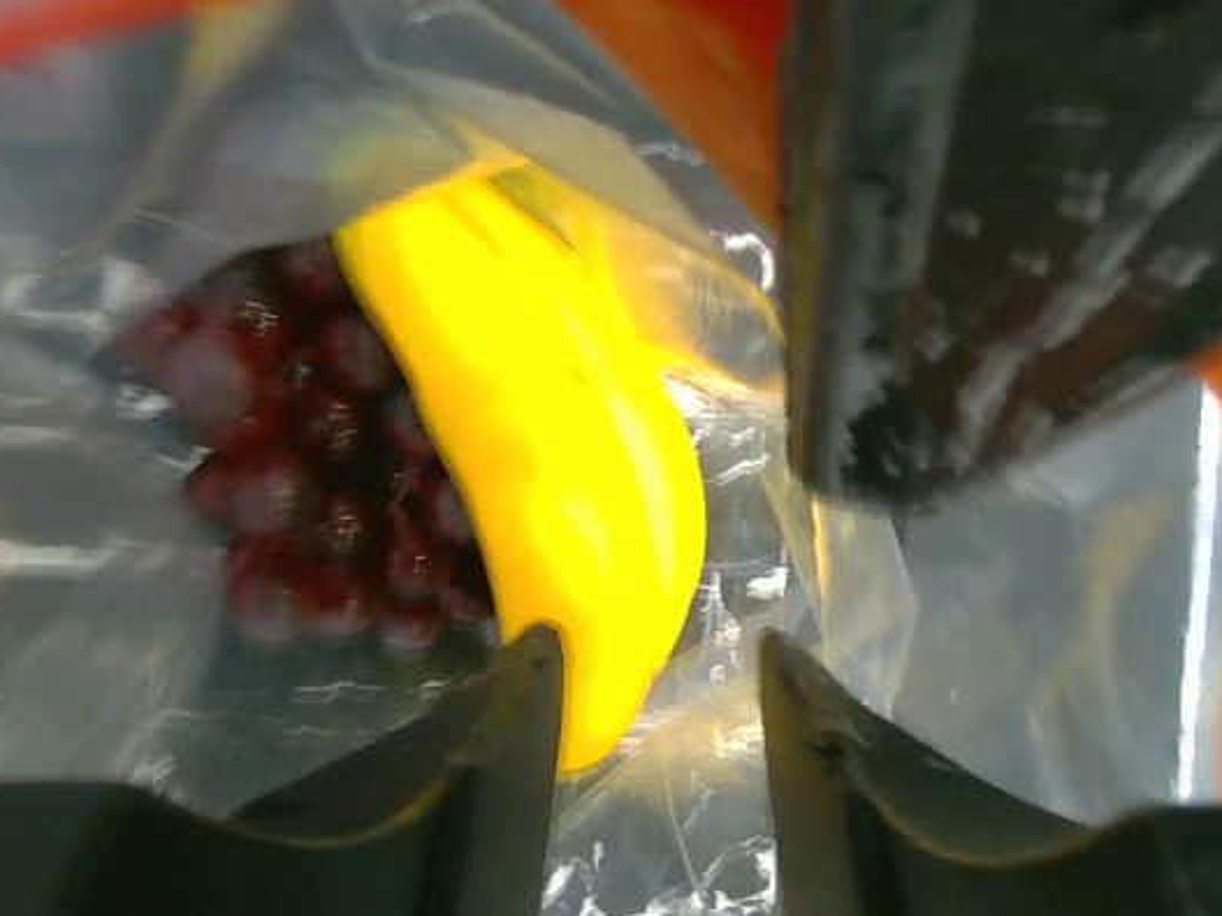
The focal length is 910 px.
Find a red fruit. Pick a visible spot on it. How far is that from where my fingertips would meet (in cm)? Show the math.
Where the fingertips would meet: at (664, 645), depth ≈ 14.9 cm
Red fruit: at (355, 355), depth ≈ 20.5 cm
Forward = object depth - fingertip depth = 20.5 - 14.9 = 5.6 cm
Right of the fingertips ≈ -7.1 cm
Down from the fingertips ≈ -5.8 cm
Total distance = √(forward² + right² + down²) = √(5.6² + (-7.1)² + (-5.8)²) = 10.7 cm
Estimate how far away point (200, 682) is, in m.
0.271
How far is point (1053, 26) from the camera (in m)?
0.034
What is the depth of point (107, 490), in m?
0.260
